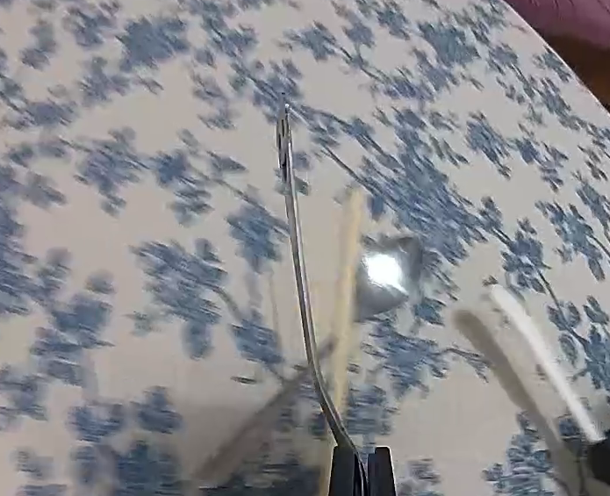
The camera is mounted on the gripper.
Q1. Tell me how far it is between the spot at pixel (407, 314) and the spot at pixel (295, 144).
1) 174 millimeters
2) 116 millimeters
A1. 2

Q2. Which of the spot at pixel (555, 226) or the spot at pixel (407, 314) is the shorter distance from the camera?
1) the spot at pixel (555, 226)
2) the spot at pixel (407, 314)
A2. 2

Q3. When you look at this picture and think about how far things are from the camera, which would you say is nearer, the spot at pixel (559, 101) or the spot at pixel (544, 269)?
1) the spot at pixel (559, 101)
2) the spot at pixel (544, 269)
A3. 2

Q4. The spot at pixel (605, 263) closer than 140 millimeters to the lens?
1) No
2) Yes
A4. 1

